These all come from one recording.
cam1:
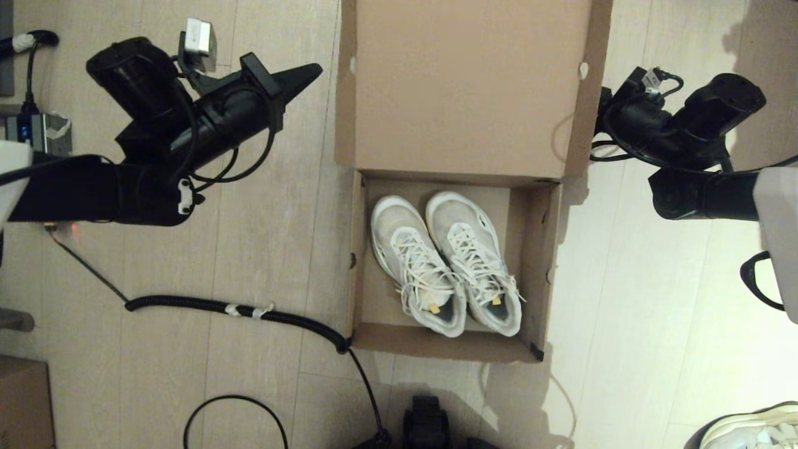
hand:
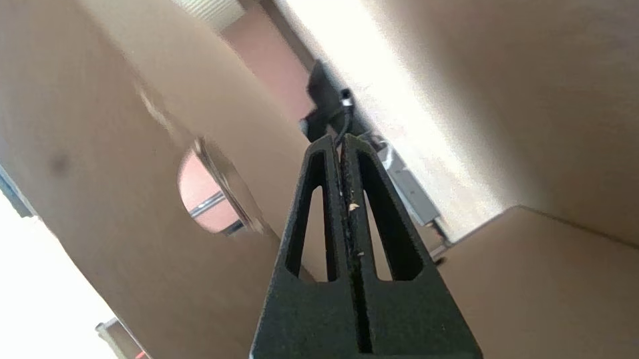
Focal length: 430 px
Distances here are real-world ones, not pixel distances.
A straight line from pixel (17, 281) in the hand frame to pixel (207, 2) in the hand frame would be 4.3 ft long.
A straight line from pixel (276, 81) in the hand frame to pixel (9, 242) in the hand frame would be 3.9 ft long.
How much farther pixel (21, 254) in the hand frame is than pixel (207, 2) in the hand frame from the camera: 1.6 ft.
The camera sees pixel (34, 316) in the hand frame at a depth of 5.3 ft.
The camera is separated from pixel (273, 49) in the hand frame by 4.8 ft.
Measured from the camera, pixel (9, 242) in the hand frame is 5.2 ft away.
